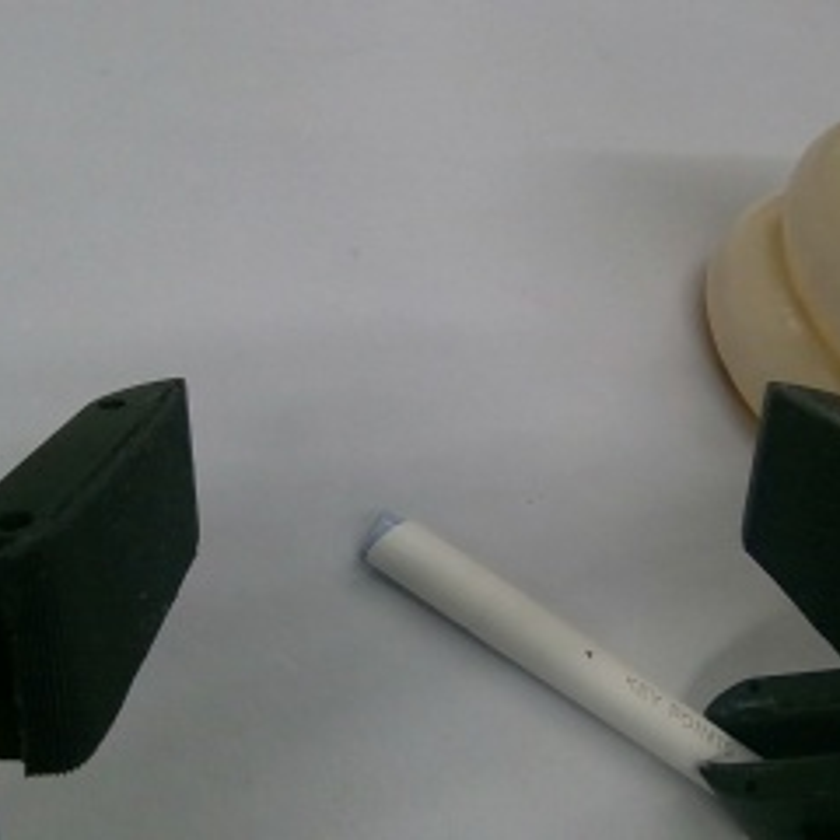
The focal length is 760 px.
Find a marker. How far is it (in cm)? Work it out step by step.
Location: (404, 551)
Opposite edges: (371, 529), (721, 762)
Apparent size = √((721 - 371)² + (762 - 529)²) = 420 px
Real size ≈ 8.8 cm
Depth = focal length × real size / apparent size = 760 × 8.8 / 420 = 15.9 cm
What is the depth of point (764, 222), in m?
0.214
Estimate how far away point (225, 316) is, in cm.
17.4
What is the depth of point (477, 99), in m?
0.244
